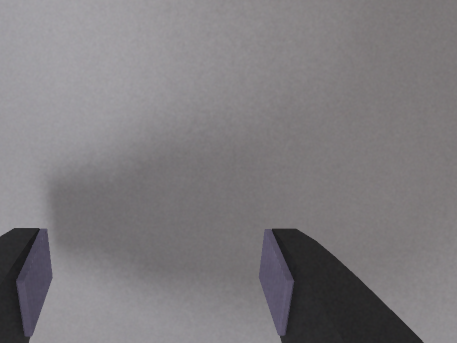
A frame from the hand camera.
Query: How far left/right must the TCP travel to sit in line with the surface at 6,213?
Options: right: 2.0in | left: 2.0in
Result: left: 2.0in
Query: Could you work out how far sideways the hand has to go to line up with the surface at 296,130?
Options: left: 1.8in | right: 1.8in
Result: right: 1.8in
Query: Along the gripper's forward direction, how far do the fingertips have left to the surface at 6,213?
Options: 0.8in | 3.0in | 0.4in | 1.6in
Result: 0.8in
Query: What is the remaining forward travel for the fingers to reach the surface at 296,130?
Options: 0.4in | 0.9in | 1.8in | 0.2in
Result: 0.9in
